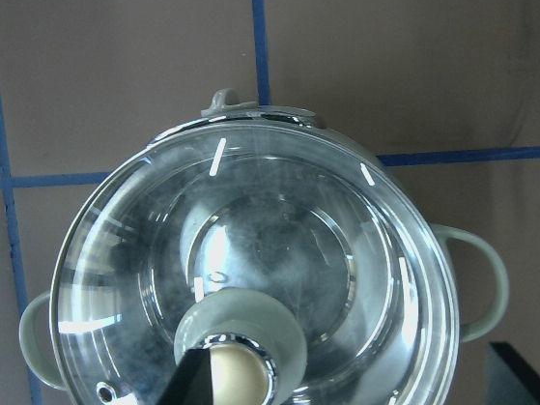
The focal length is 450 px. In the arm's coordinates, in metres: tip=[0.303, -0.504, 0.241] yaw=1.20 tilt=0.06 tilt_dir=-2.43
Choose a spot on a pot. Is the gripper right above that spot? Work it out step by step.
Pot: pixel (254, 239)
Where the gripper would land: (341, 248)
Offset right in the image ≈ -0.068 m
Offset up in the image ≈ 0.008 m
Image right, in the arm's axes = (cos(yaw), sin(yaw)) = (cos(1.20), sin(1.20)) = (0.362, 0.932)
Image up, in the arm's axes = (-sin(yaw), cos(yaw)) = (-0.932, 0.362)
Move = offset right × image right + offset up × image up = -0.068 × (0.362, 0.932) + 0.008 × (-0.932, 0.362) = (-0.032, -0.060) m
Target = tip + move = (0.303, -0.504) + (-0.032, -0.060) = (0.271, -0.564) m
Length of the move = √((-0.032)² + (-0.060)²) = 0.068 m
Lined up (within 0.02 m)? 0.068 ≥ 0.02, so no
